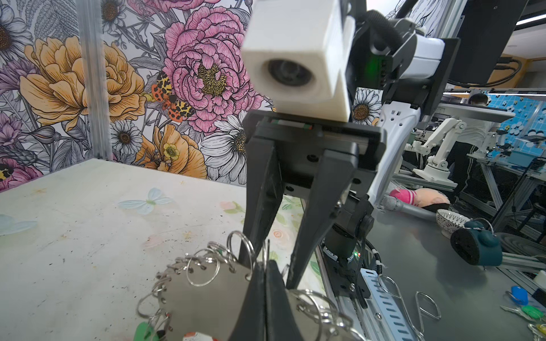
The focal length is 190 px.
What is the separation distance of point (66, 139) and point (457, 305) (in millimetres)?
1054

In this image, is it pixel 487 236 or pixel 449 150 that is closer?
pixel 487 236

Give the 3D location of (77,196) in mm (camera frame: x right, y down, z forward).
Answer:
(-447, 72, 454)

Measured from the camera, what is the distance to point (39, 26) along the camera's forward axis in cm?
46.4

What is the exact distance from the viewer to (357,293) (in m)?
0.35

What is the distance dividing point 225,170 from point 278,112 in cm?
60.6

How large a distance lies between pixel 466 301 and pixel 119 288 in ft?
2.11

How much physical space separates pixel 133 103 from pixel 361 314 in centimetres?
81.9

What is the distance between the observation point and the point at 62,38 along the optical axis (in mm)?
516

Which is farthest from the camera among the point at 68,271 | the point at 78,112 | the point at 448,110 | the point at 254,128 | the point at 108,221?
the point at 448,110

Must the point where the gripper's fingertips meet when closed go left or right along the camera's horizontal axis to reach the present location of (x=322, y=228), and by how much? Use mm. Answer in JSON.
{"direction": "right", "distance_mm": 33}

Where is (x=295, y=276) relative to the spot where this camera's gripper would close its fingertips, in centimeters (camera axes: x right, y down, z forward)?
(1.7, 0.6, 1.0)

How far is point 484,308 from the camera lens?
38.2cm

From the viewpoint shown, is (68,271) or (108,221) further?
(108,221)

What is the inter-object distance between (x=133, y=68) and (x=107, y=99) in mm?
140

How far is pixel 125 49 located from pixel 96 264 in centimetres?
59.2

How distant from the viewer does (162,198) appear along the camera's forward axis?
0.51 meters

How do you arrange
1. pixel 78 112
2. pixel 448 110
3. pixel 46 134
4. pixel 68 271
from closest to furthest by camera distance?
pixel 68 271, pixel 46 134, pixel 78 112, pixel 448 110

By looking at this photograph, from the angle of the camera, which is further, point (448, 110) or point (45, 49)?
point (448, 110)

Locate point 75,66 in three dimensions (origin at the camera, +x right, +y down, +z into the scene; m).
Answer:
(-0.563, -0.270, 0.566)

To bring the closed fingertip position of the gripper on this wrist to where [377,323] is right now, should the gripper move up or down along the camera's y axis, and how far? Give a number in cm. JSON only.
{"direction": "down", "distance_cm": 19.4}

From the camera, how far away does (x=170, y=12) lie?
0.57 metres

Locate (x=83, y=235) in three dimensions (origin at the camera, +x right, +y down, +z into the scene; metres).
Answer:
(-0.344, 0.127, 0.361)

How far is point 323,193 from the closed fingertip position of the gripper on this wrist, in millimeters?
51

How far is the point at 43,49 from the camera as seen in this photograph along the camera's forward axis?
481mm

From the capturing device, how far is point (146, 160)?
717mm

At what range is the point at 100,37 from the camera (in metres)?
0.59
